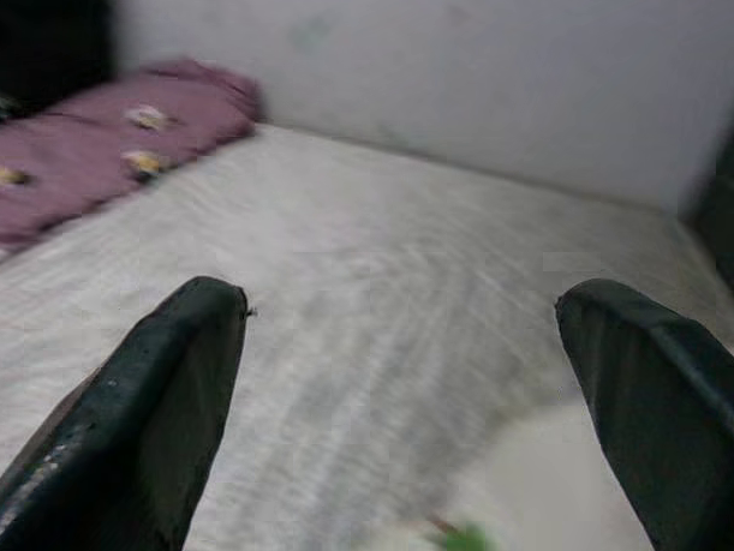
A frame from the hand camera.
Prompt: What depth does the camera see the point at x=233, y=477 at? Use centimeters.
Response: around 51.8 cm

Prompt: How far back from the lens is the point at x=12, y=395? Use centimeters.
Response: around 57.4 cm

Prompt: Let me know the depth of the point at x=99, y=257. Use centimeters.
Response: around 82.5 cm

Prompt: Quick one: depth of the point at x=727, y=403? Use centimeters.
Response: around 6.1 cm

Prompt: Is the point at x=323, y=517 more than 20 cm from where the picture was taken? Return a boolean.
Response: true

Prompt: Pick the nearer of the point at x=296, y=480 and the point at x=43, y=228.
Response: the point at x=296, y=480

Prompt: Could you tell me how far apart the point at x=296, y=480 and the point at x=43, y=228 really are? Use centimeters.
Response: around 67.3 cm

